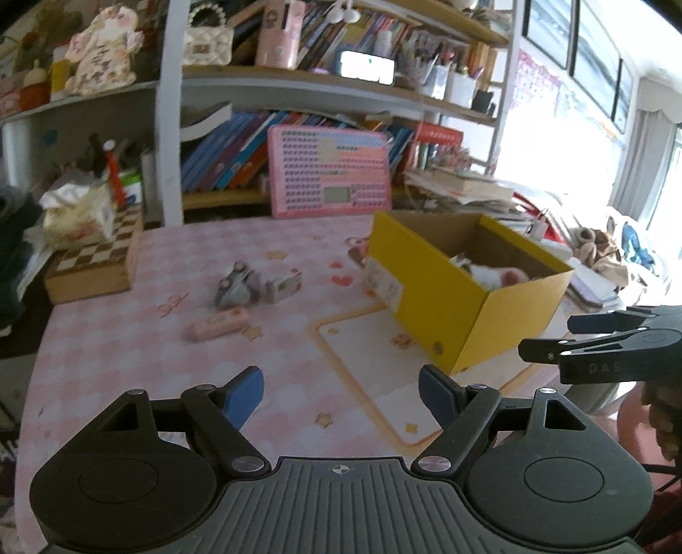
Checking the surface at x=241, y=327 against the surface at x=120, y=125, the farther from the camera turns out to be the surface at x=120, y=125.
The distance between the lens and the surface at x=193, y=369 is 303 millimeters.
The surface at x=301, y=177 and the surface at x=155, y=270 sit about 382 millimeters from each other.
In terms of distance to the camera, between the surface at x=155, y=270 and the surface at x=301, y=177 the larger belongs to the surface at x=301, y=177.
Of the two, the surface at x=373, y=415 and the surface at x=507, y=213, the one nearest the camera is the surface at x=373, y=415.
